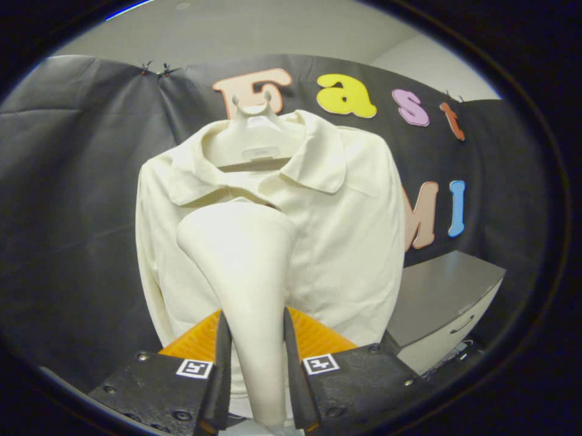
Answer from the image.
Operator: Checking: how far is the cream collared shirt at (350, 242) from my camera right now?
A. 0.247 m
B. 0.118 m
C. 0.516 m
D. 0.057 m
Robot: A.
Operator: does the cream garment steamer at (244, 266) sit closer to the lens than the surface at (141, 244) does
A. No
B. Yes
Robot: B.
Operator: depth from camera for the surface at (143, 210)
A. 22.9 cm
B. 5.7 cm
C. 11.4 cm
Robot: A.
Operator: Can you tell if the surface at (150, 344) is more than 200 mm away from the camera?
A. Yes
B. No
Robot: A.
